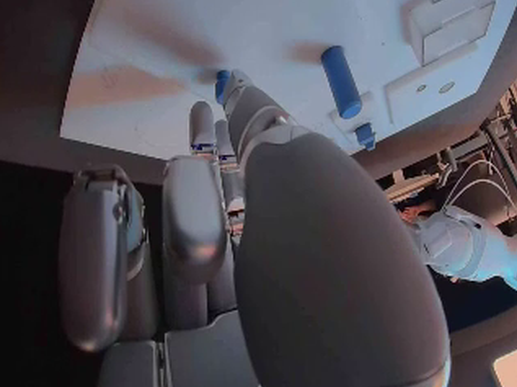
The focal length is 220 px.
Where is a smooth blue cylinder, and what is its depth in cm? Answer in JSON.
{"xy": [335, 62], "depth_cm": 13.0}
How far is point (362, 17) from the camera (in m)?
0.126
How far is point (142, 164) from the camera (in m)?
0.221
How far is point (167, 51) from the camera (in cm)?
11.4
